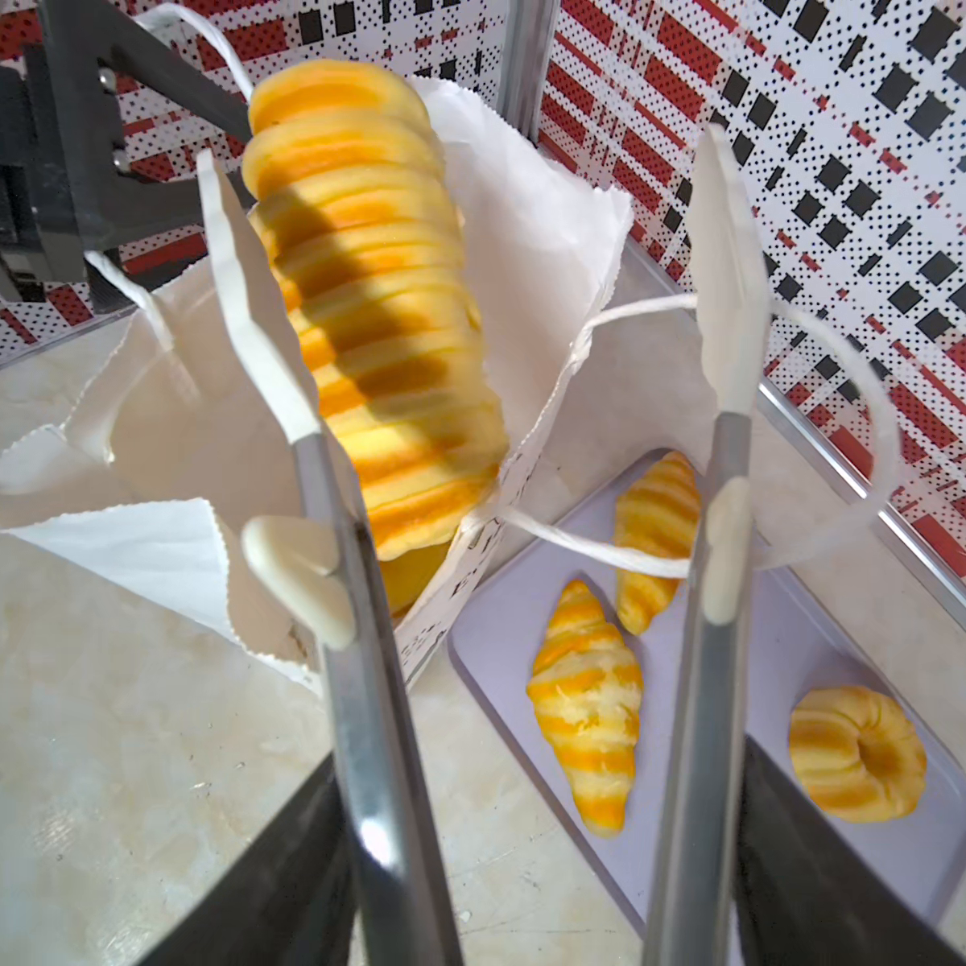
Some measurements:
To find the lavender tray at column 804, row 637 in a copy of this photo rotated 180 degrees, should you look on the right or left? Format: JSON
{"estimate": "left"}
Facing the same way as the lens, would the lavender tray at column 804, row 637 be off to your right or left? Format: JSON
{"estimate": "right"}
